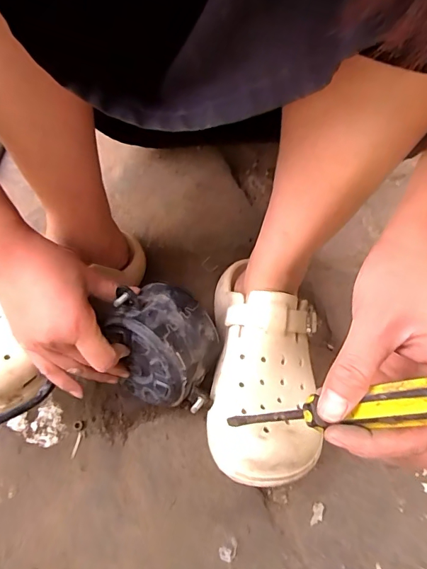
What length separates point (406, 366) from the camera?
250 millimetres

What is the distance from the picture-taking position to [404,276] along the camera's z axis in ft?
0.749

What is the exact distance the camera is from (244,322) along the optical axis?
403 mm

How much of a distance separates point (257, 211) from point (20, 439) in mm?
382

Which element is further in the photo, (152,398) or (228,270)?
(228,270)

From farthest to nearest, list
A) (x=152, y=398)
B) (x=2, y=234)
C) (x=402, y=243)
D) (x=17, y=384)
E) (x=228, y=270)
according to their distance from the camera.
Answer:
1. (x=228, y=270)
2. (x=152, y=398)
3. (x=17, y=384)
4. (x=2, y=234)
5. (x=402, y=243)

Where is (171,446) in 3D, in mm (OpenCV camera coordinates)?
(-45, 171, 461)

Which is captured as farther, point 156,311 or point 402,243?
point 156,311

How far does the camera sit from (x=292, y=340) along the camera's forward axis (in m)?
0.408

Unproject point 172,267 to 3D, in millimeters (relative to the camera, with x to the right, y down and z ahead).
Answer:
(-51, -21, 533)

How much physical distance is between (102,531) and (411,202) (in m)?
0.410

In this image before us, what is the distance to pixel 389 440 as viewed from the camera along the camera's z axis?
0.213 m

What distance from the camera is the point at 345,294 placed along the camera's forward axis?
20.23 inches

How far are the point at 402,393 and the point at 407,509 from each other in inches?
12.65

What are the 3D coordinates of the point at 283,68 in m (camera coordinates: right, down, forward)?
(0.039, -0.121, 0.238)

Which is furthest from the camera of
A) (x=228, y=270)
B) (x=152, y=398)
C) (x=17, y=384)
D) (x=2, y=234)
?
(x=228, y=270)

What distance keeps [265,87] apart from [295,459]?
0.913 ft

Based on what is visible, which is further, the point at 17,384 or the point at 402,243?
the point at 17,384

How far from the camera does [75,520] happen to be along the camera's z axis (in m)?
0.433

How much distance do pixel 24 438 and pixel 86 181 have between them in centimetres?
27.6

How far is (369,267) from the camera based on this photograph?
240 mm

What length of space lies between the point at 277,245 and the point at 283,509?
0.272 m

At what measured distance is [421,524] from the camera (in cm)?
44.0
